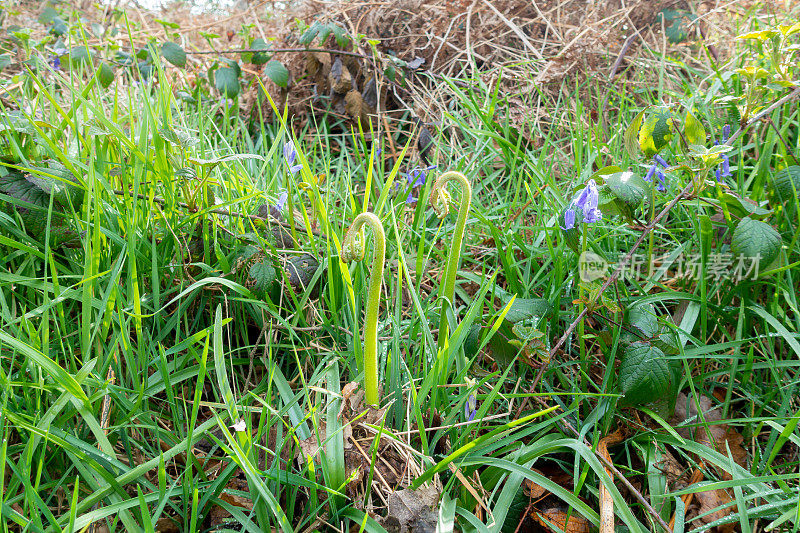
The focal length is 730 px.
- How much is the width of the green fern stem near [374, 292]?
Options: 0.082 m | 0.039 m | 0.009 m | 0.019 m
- 0.009 m
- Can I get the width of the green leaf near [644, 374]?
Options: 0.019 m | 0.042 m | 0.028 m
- 0.042 m
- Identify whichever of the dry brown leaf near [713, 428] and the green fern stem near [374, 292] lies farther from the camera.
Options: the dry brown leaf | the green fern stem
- the dry brown leaf
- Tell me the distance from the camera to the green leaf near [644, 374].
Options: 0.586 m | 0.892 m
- 0.586 m
